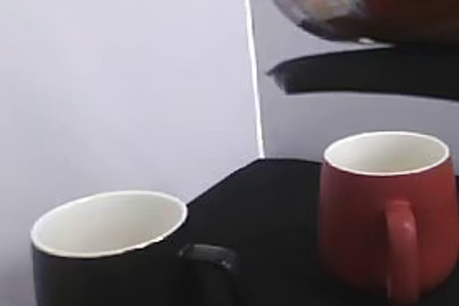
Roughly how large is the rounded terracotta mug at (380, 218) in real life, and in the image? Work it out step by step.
Real size: about 8.6 cm
Opposite edges: (319, 218), (458, 218)
Size in pixels = 458 - 319 = 139 px
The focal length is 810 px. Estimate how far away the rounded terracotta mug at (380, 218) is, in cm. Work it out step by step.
Distance = focal length * real size / size in pixels = 810 * 8.6 / 139 = 50.1 cm
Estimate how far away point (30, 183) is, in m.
0.503
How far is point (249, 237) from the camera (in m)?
0.592
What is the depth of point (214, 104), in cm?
68.7
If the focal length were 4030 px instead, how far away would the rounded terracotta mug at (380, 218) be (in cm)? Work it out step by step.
Distance = focal length * real size / size in pixels = 4030 * 8.6 / 139 = 249.3 cm
